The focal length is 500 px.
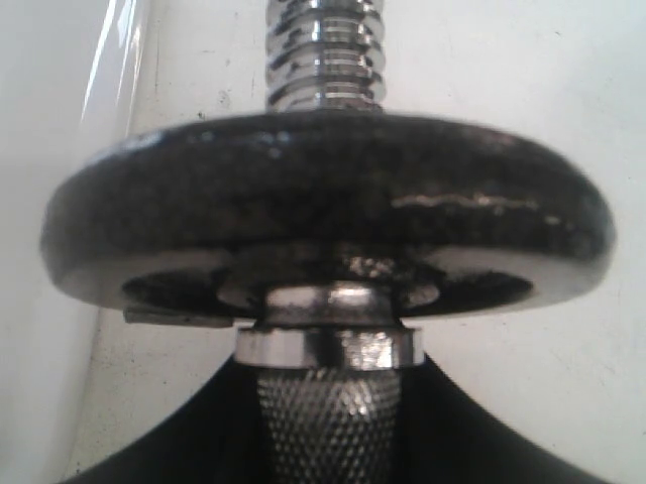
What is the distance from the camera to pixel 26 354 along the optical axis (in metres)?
0.162

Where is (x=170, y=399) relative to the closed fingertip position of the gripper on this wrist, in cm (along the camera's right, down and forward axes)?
(-5.1, 2.7, 4.3)

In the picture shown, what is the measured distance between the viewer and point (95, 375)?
16.1 cm

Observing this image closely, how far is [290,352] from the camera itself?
71 mm

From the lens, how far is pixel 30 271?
0.171 metres

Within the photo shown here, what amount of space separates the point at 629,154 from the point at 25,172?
275 mm

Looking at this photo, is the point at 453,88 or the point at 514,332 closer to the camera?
the point at 514,332

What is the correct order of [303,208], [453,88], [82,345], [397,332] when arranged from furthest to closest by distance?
[453,88]
[82,345]
[397,332]
[303,208]

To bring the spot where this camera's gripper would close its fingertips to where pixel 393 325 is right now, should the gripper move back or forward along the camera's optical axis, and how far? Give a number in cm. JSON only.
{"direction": "back", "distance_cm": 4.3}

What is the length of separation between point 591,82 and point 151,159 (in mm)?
285

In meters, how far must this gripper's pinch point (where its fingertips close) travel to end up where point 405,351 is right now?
0.045

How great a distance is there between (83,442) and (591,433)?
0.579 ft

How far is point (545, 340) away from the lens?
20.1 centimetres

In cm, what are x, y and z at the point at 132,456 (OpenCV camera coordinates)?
(-2.4, 3.0, 6.4)

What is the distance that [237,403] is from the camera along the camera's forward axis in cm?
7.8

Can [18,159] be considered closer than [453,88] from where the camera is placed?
Yes

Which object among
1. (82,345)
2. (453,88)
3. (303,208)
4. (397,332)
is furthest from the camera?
(453,88)

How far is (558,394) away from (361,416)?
153 mm

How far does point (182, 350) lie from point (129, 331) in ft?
0.061

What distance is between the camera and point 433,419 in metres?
0.074

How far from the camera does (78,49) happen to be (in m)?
0.209

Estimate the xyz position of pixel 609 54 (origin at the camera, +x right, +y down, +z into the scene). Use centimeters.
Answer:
(16.6, -9.5, 29.0)

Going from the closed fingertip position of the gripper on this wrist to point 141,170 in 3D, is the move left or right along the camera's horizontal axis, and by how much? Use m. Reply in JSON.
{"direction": "left", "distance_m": 0.022}

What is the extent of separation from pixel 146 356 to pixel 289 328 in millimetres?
111

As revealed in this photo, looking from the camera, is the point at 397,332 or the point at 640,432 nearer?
the point at 397,332

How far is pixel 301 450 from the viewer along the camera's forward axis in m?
0.070

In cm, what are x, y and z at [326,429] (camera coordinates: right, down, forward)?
(0.1, 2.9, 6.9)
